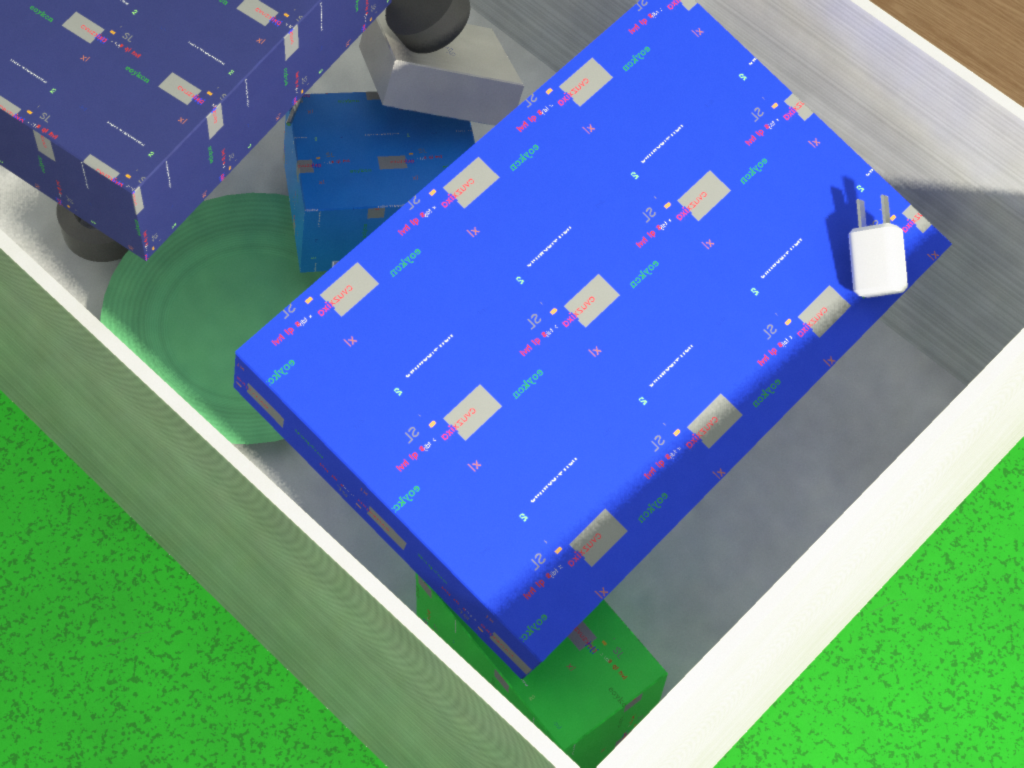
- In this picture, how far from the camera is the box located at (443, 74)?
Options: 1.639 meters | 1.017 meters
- 1.017 meters
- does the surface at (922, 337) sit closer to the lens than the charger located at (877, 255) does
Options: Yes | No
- No
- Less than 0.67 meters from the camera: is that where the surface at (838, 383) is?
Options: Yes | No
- No
